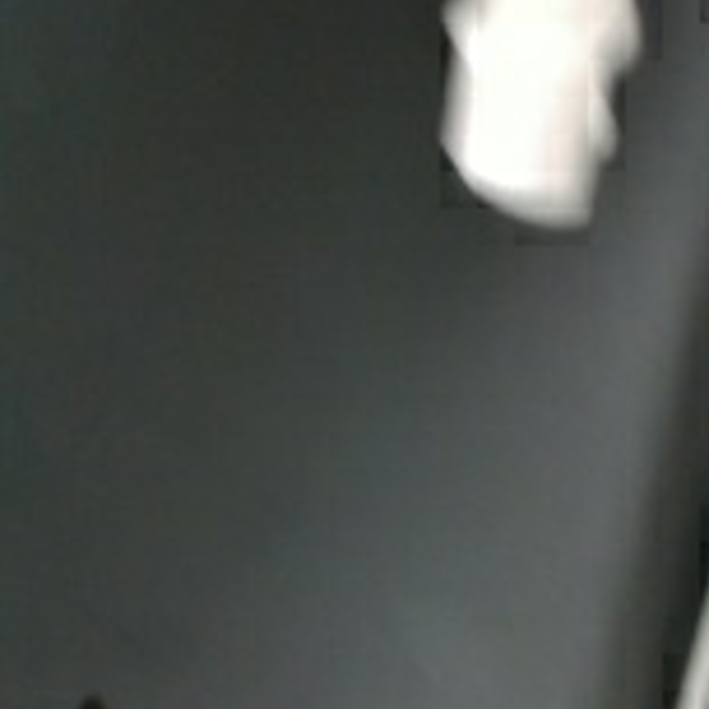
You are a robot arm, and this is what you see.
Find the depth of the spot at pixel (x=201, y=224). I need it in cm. 13.3 centimetres
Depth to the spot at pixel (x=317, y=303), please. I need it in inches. 5.3 inches
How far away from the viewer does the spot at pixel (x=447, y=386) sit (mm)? 135 millimetres
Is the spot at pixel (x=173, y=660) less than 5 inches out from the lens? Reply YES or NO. NO
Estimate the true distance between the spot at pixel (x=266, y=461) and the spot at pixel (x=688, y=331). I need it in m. 0.078 metres
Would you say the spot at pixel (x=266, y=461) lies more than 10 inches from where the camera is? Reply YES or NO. NO
